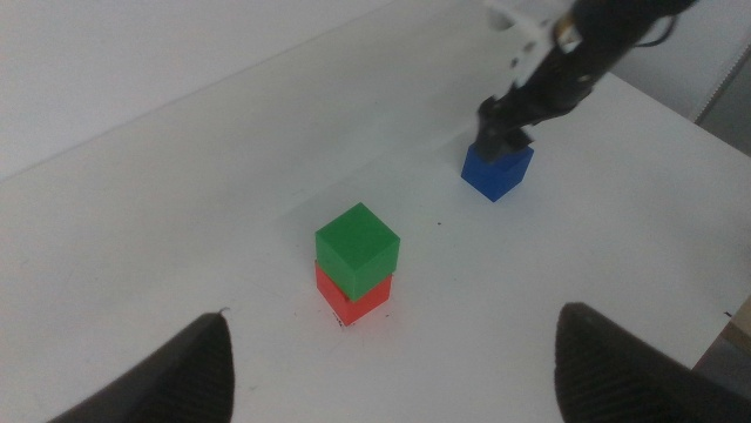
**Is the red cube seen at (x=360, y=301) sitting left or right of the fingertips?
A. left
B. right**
A.

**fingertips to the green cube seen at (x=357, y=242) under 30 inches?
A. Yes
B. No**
A.

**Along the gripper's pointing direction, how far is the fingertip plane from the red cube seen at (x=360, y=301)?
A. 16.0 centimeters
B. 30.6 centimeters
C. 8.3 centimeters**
B.

